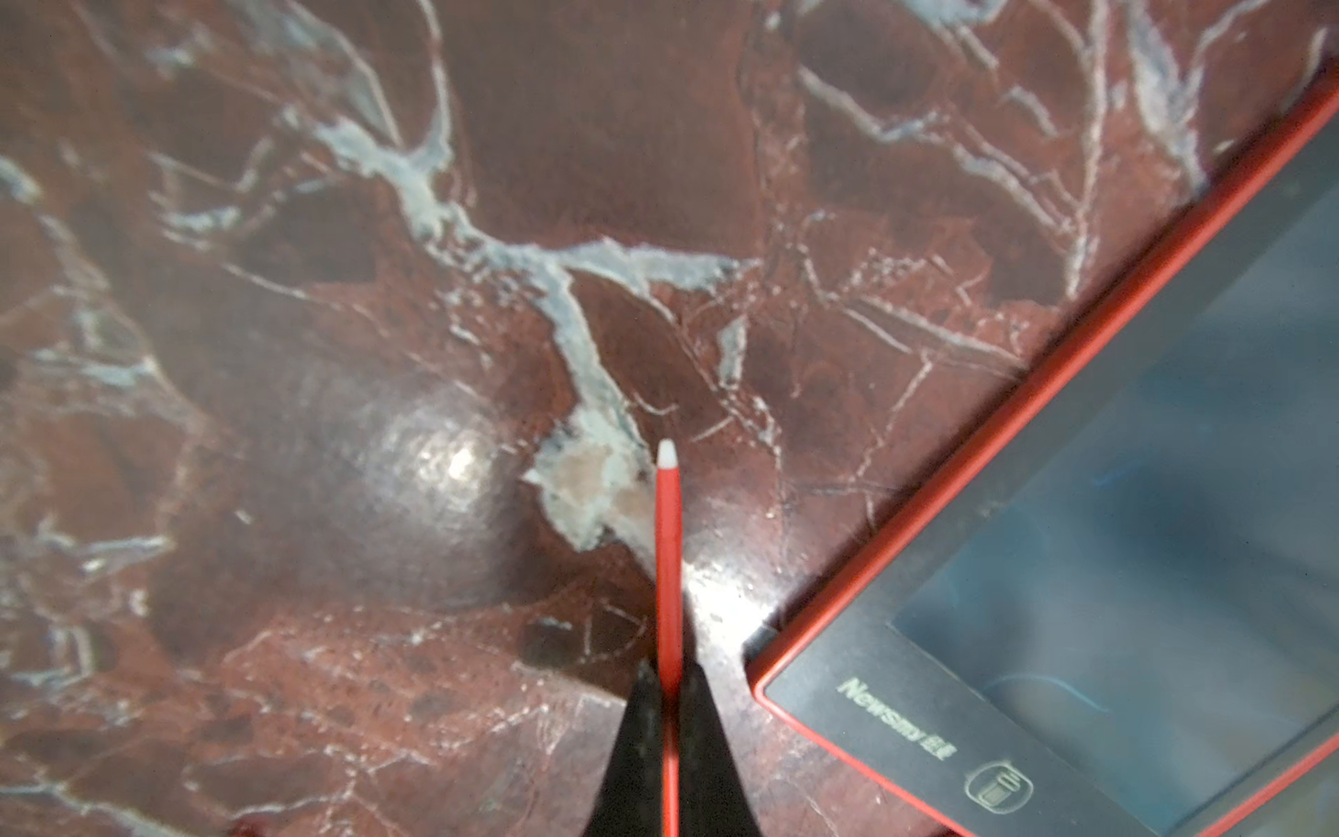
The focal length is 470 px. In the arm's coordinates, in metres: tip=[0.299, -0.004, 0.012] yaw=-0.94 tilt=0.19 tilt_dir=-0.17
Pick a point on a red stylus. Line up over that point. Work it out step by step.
Red stylus: pixel (669, 550)
Going straight down, the gripper lands at: (668, 679)
Offset right in the image ≈ 0.000 m
Offset up in the image ≈ 0.032 m
Image right, in the arm's axes = (cos(yaw), sin(yaw)) = (cos(-0.94), sin(-0.94)) = (0.590, -0.808)
Image up, in the arm's axes = (-sin(yaw), cos(yaw)) = (0.808, 0.590)
Move = offset right · image right + offset up · image up = 0.000 · (0.590, -0.808) + 0.032 · (0.808, 0.590) = (0.026, 0.019) m
New position = tip + move = (0.299, -0.004) + (0.026, 0.019) = (0.325, 0.015) m
Length of the move = √(0.026² + 0.019²) = 0.032 m
Lined up before moving (within 0.02 m)? 0.032 ≥ 0.02, so no
